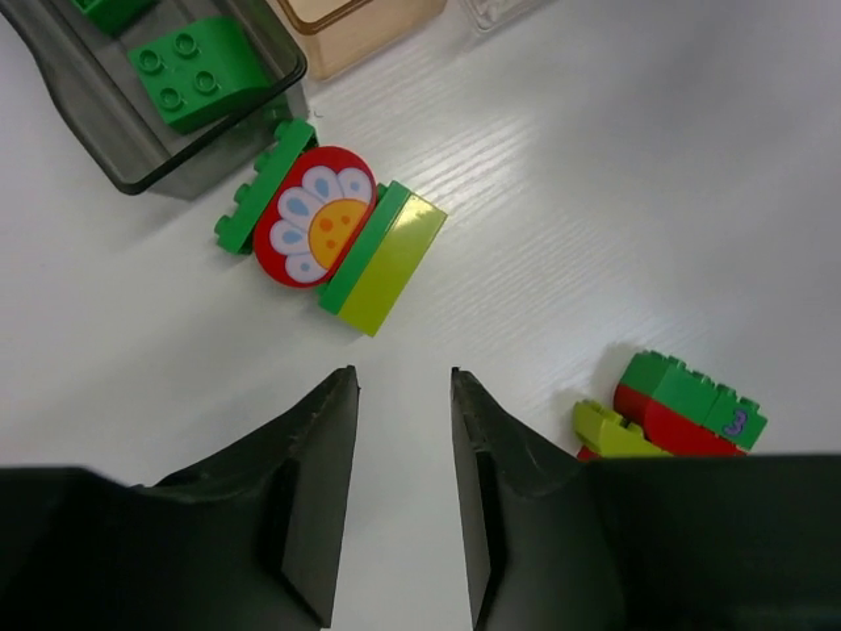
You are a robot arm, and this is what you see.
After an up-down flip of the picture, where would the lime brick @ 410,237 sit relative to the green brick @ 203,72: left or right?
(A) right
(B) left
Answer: A
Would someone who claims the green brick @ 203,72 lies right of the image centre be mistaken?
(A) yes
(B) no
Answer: A
